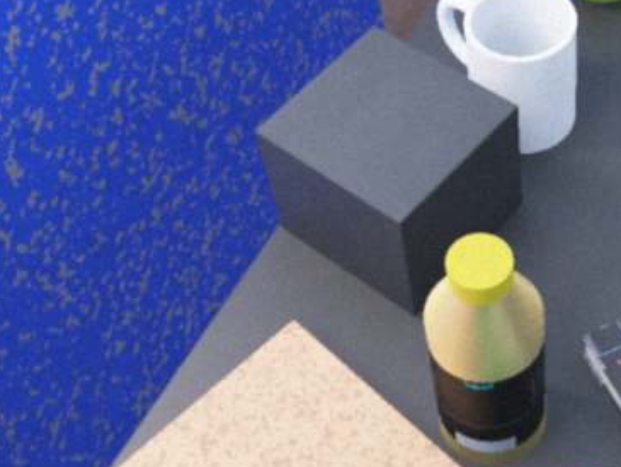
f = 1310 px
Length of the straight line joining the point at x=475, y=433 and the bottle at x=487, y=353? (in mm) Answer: 74
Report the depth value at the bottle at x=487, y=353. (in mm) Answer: 599
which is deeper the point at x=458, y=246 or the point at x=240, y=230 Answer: point at x=240, y=230
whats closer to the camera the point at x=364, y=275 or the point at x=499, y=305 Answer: point at x=499, y=305
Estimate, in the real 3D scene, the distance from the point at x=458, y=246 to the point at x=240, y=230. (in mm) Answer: 914
